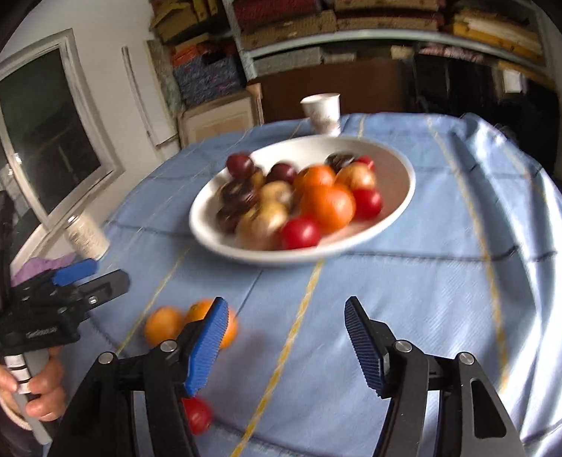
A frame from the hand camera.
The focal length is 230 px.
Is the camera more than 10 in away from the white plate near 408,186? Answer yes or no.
no
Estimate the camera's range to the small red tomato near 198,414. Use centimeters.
Around 10.0 cm.
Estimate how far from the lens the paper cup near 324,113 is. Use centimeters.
Maybe 39.3 cm.
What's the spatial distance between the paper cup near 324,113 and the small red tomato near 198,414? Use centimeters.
Somewhere around 46.2 cm.
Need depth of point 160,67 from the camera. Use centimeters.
It's roughly 119.0 cm from the lens.
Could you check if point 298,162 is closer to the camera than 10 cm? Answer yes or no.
no
